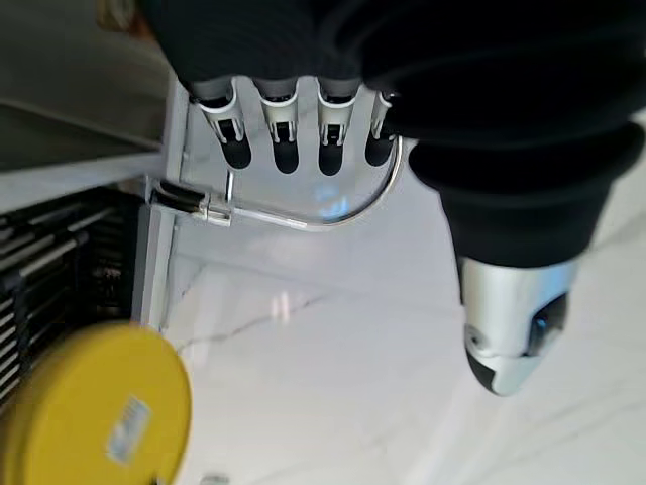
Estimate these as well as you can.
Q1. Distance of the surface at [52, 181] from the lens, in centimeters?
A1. 21.7cm.

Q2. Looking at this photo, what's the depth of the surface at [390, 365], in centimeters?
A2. 72.2cm.

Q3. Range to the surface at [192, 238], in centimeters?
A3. 56.8cm.

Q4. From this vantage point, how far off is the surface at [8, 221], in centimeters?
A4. 26.0cm.

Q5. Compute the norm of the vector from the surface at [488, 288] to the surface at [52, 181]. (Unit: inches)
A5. 10.8in.

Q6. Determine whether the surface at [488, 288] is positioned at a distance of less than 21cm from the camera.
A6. Yep.

